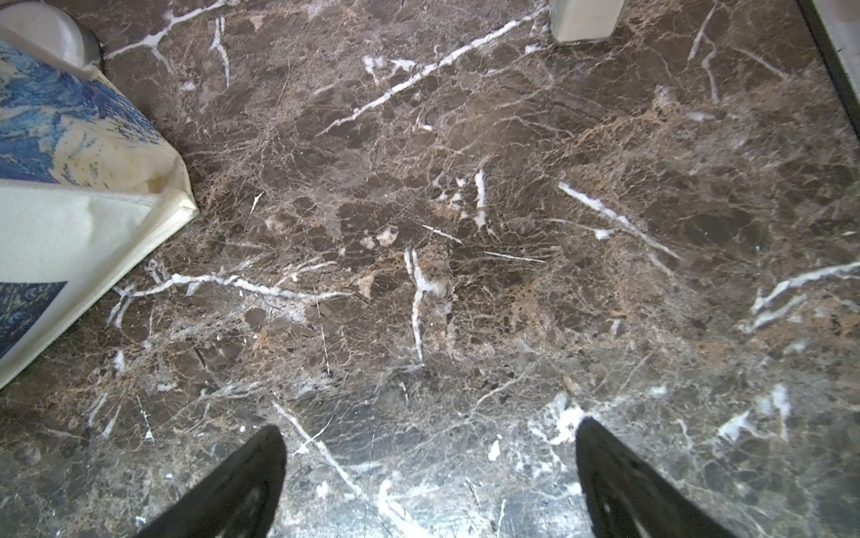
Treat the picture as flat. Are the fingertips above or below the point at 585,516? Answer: above
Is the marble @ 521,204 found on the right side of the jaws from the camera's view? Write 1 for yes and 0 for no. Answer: 1
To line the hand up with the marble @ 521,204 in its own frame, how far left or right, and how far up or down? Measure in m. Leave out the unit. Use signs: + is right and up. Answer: [0.062, 0.031]
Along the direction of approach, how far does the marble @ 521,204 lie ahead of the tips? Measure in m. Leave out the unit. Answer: 0.141
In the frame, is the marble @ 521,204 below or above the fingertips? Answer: above
